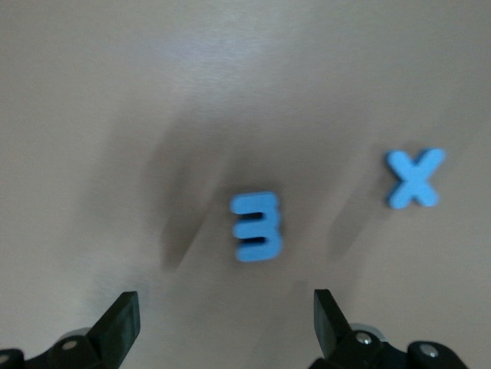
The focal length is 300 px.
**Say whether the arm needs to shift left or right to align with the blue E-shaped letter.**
right

